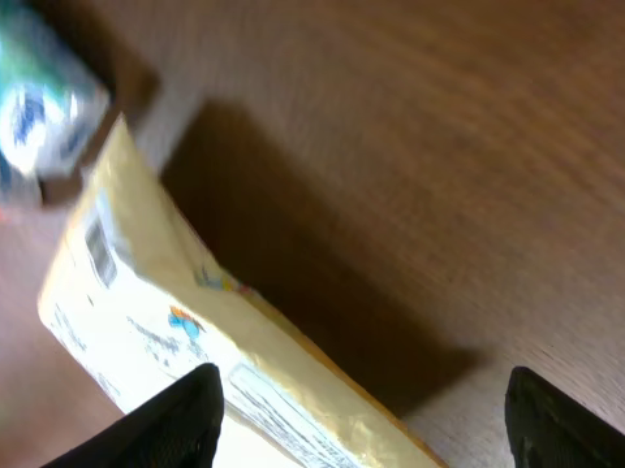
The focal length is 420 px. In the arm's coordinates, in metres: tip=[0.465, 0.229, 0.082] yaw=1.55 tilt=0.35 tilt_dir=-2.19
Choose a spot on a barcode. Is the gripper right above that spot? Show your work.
Barcode: at (95, 238)
Spot straight below the gripper: (423, 270)
Error right in the image ≈ -0.118 m
Error up in the image ≈ 0.017 m
Image right, in the arm's axes = (cos(yaw), sin(yaw)) = (cos(1.55), sin(1.55)) = (0.021, 1.000)
Image up, in the arm's axes = (-sin(yaw), cos(yaw)) = (-1.000, 0.021)
Move = error right × image right + error up × image up = -0.118 × (0.021, 1.000) + 0.017 × (-1.000, 0.021) = (-0.019, -0.118) m
Target = tip + move = (0.465, 0.229) + (-0.019, -0.118) = (0.446, 0.111) m
Length of the move = √((-0.019)² + (-0.118)²) = 0.120 m
Lined up (within 0.02 m)? 0.120 ≥ 0.02, so no
